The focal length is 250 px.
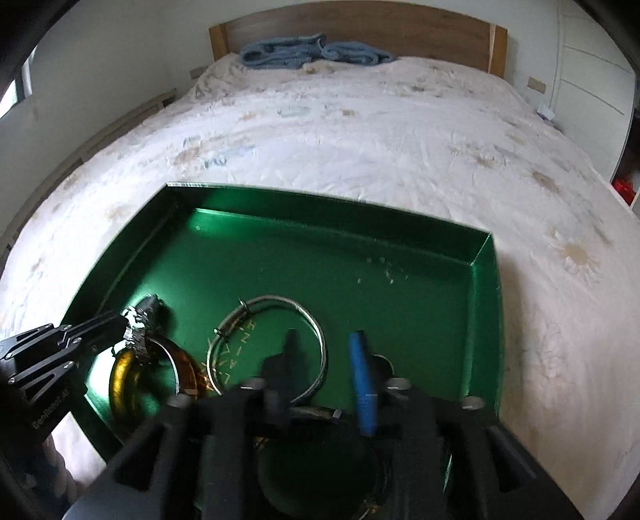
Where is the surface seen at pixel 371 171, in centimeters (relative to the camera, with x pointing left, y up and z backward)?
(-4.8, 10.6, -24.2)

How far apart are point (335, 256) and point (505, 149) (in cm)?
37.3

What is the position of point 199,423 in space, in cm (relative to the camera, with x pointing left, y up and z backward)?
(4.4, -5.3, -6.6)

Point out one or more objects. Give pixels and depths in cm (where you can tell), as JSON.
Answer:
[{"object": "amber bangle", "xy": [123, 379]}, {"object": "thin silver bangle", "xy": [239, 315]}, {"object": "twisted silver bracelet", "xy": [135, 334]}, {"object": "green tray", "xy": [320, 256], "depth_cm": 17.5}]

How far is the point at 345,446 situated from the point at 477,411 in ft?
0.222

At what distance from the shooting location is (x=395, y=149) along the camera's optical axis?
10.93 inches

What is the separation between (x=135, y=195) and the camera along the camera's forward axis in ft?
0.898

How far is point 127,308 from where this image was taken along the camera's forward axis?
6.14 inches

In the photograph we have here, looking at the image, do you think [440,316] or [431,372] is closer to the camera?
[431,372]

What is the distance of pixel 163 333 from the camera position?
142mm

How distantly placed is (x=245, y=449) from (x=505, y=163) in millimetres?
404

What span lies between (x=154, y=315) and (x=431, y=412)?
0.171m

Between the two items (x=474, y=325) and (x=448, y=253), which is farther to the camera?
(x=448, y=253)

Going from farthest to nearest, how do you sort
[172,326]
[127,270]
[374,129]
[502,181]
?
[374,129], [502,181], [127,270], [172,326]

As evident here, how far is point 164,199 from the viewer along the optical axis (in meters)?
0.209

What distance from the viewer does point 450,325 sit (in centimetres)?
13.7

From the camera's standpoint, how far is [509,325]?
0.126 m

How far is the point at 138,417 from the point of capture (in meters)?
0.102
